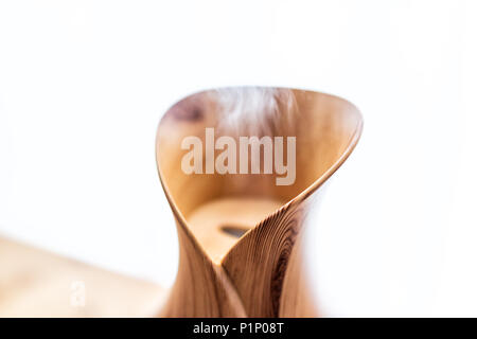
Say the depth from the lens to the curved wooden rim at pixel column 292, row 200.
Somewhere near 15.4cm.
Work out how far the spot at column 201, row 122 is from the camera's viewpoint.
Roughly 21.1cm.
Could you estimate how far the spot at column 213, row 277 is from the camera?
16.6cm.
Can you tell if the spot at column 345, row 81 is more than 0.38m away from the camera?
no
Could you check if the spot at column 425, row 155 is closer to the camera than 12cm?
no
